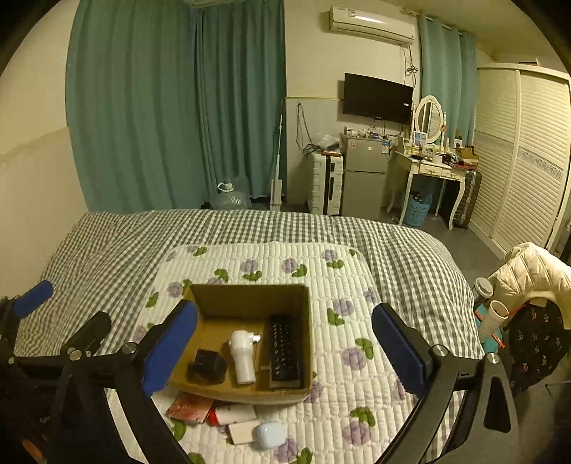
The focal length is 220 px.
(1) If I'm looking through this camera, how far away is the white bottle at column 243, row 361? Answer in cm. Just the number.
Solution: 33.2
(2) I'm trying to figure out how much farther back the point at column 296, row 62 is than the floral quilted mat at column 357, row 286. Any idea? Answer in cm. Just the number.
Solution: 114.8
(3) Looking at this photo, is the dark remote at column 284, row 348 farther from the camera than the black cube at column 207, row 366? Write 1 for yes and 0 for no.
Solution: 1
(4) What distance separates the point at column 442, row 206 from the camera? Answer in cm. Just the number.
Solution: 211.5
(5) Depth of the point at column 120, row 204 from the viewer? Answer in cm. Just the number.
Solution: 108.1
(6) So how far away from us is the point at column 134, row 166 in this picture? Answer in cm. Just the number.
Solution: 115.6
